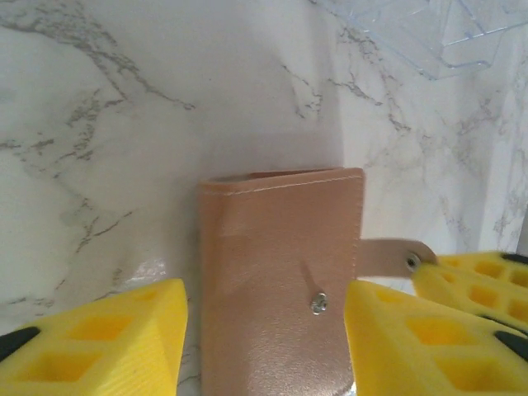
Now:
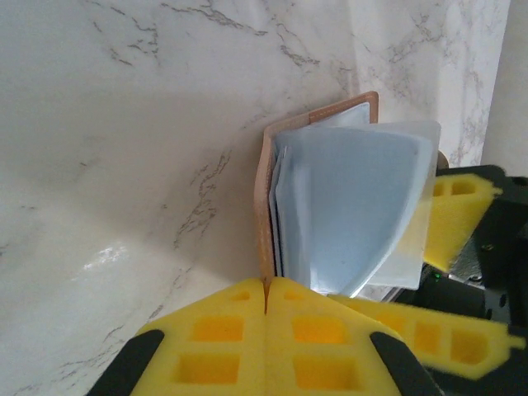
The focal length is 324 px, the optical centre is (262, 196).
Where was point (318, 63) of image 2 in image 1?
[410, 129]
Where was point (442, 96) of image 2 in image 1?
[494, 168]
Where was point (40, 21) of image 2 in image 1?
[267, 85]
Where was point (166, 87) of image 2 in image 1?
[318, 136]
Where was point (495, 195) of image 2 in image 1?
out of view
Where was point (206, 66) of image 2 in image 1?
[343, 124]
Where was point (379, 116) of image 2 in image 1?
hidden
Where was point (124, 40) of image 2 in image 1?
[304, 100]
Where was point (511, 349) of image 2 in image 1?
out of view
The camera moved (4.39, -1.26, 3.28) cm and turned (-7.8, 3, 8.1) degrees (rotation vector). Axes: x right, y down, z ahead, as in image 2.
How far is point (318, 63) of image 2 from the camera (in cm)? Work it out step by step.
Same point in image 1: (410, 129)
Lens distortion: small
Corrected for the turn = (410, 129) rotated by (7.8, -3, -8.1) degrees = (382, 64)
Parallax in x = 382 - 318 = 64 px
Pixels from centre = 382 - 262 = 120 px
Depth = (focal length * move right - pixels from centre * move ahead) / parallax = (324 * 4.39 - 120 * 3.28) / 64 = (1422.36 - 393.6) / 64 = 1028.76 / 64 = 16.1 cm
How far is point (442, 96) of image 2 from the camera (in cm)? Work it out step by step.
Same point in image 1: (494, 168)
Lens distortion: small
Corrected for the turn = (494, 168) rotated by (7.8, -3, -8.1) degrees = (466, 93)
Parallax in x = 466 - 442 = 24 px
Pixels from centre = 466 - 262 = 204 px
Depth = (focal length * move right - pixels from centre * move ahead) / parallax = (324 * 4.39 - 204 * 3.28) / 24 = (1422.36 - 669.12) / 24 = 753.24 / 24 = 31.4 cm
